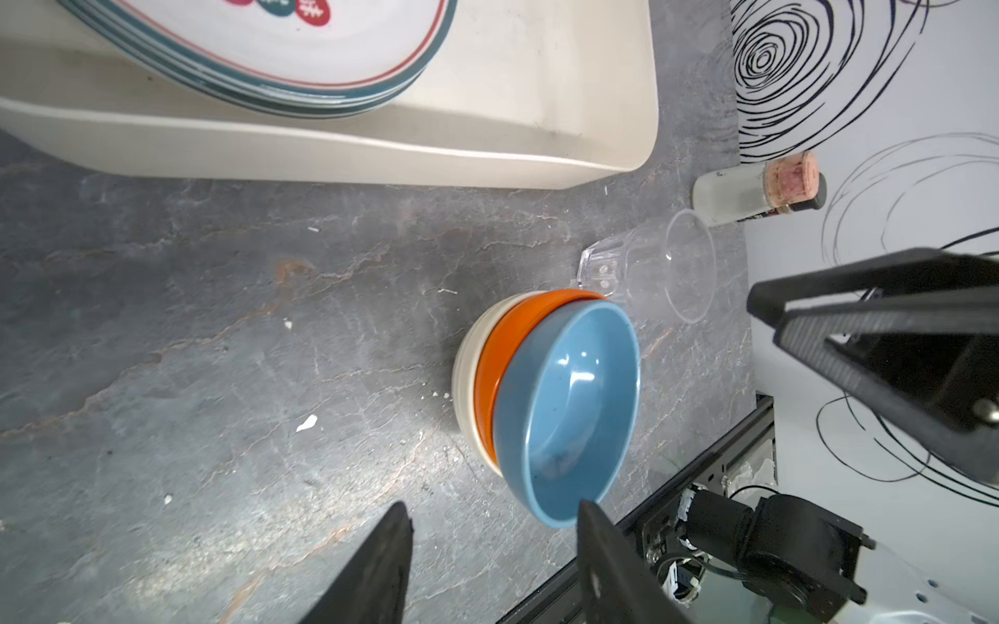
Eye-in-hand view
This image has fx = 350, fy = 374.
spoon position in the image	Not visible
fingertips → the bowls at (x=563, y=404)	0.15 metres
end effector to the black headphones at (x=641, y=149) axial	Not in the image
